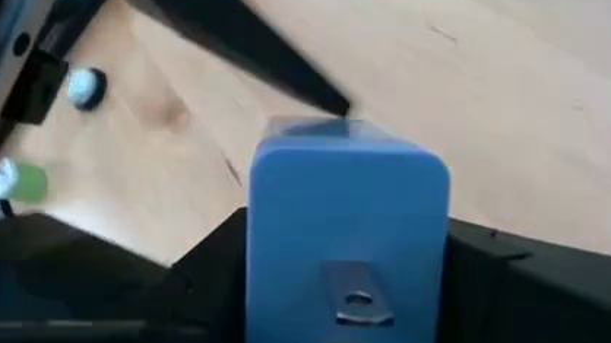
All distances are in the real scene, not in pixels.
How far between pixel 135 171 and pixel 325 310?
0.369 metres

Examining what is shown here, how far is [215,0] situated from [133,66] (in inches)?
14.98

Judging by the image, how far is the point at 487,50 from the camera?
0.922 feet

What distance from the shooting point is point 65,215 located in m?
0.447

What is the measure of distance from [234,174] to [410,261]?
289mm

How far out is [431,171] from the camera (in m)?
0.072

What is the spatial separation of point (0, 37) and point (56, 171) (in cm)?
40.8

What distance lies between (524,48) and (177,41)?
0.288 meters

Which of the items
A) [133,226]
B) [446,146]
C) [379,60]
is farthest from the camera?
[133,226]

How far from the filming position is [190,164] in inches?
14.89

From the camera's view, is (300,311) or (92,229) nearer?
(300,311)

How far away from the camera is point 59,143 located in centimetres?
48.2

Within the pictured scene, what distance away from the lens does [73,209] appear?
443mm

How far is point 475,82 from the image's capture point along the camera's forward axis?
0.280 meters

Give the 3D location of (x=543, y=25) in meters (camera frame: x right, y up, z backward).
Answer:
(0.132, 0.082, -0.268)

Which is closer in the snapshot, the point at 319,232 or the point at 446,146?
the point at 319,232

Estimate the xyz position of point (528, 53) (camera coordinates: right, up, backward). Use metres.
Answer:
(0.124, 0.066, -0.269)

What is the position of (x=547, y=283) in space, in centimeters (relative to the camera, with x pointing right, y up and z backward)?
(2.6, -1.2, -5.4)

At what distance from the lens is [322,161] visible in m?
0.072

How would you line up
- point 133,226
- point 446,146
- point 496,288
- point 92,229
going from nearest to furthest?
point 496,288 → point 446,146 → point 133,226 → point 92,229

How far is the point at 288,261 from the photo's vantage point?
0.241 feet

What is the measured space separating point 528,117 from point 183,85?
272mm
